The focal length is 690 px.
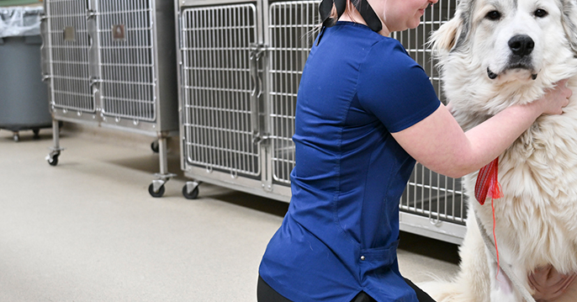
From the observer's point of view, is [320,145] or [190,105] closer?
[320,145]

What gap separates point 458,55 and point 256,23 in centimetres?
172

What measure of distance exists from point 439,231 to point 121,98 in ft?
8.07

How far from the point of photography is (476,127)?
1502mm

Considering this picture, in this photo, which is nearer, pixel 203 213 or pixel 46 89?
pixel 203 213

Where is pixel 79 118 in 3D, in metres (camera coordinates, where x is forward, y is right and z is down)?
(4.83, -1.44, -0.23)

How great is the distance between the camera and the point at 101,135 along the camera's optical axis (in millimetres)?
6320

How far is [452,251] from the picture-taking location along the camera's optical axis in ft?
9.55

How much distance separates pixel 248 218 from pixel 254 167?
0.25 metres

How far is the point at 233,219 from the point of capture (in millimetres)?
3441

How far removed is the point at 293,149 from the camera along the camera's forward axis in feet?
10.8

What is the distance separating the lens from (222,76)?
11.9 ft

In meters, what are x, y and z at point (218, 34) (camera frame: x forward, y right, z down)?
(3.61, -0.36, -0.61)

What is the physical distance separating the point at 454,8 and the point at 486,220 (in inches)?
43.4

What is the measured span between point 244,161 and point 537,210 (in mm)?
2047

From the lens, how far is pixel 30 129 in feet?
20.3

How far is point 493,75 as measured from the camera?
1.65 meters

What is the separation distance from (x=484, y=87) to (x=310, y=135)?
1.88 ft

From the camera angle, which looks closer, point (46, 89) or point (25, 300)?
point (25, 300)

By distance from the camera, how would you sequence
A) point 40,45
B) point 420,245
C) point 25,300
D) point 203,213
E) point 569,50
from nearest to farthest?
point 569,50 → point 25,300 → point 420,245 → point 203,213 → point 40,45

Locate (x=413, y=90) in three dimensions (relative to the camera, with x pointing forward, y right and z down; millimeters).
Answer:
(1276, 232, -112)

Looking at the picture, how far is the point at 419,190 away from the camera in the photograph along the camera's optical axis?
2945mm

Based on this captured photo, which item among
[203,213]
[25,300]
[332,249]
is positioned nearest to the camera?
[332,249]
